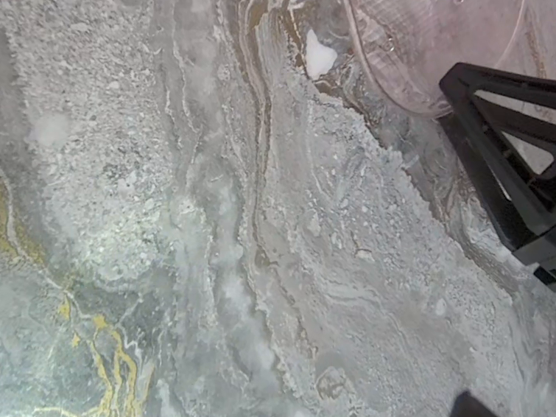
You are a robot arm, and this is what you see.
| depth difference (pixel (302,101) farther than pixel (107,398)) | 3 centimetres. |
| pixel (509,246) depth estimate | 27 centimetres. |
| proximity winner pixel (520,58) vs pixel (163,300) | Pixel (163,300). |
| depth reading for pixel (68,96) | 16 centimetres. |
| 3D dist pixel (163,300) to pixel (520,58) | 27 centimetres. |
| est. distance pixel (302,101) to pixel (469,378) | 24 centimetres. |
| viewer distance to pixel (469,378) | 37 centimetres. |
